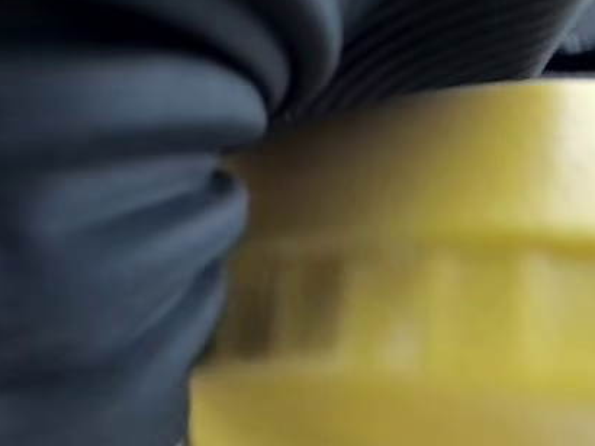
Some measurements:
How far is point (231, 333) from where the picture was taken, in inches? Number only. 3.3
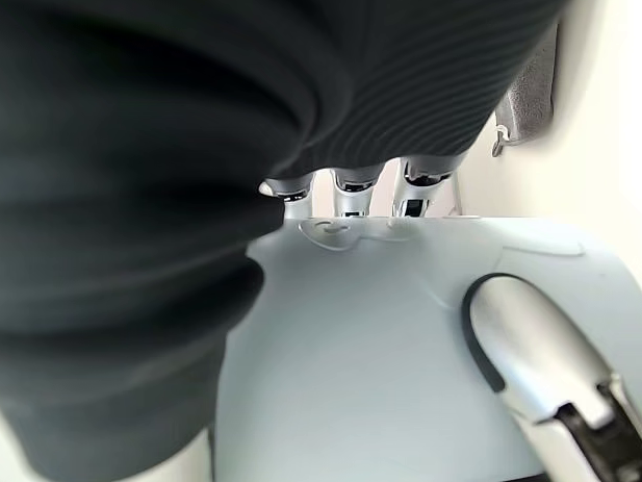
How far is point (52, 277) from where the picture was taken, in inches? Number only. 2.0
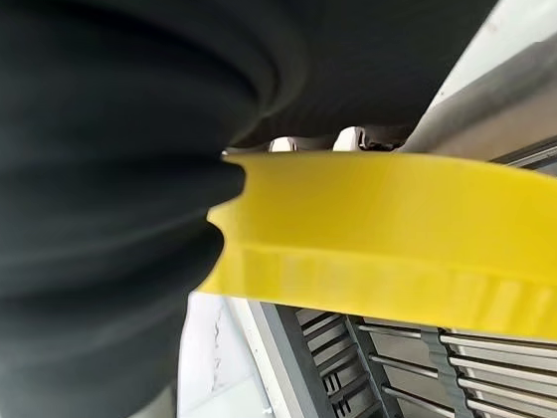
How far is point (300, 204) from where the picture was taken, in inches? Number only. 3.9
